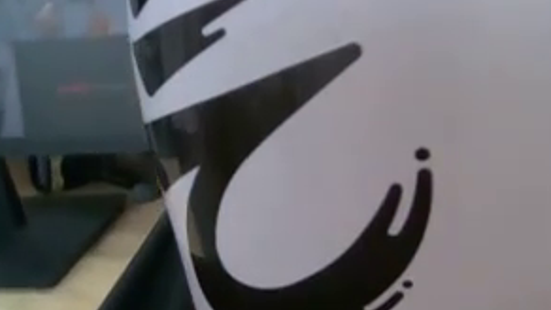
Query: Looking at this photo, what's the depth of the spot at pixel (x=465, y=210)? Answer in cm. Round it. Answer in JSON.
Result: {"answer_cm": 6}
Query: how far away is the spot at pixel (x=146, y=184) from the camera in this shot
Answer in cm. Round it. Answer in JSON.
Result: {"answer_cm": 74}
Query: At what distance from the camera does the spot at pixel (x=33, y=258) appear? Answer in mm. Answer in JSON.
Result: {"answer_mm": 610}
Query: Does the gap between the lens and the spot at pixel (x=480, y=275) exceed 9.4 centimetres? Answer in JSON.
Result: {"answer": false}
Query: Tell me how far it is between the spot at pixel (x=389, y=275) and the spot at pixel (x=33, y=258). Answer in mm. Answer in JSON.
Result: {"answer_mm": 604}
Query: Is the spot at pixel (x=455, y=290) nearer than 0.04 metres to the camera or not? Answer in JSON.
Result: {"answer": false}
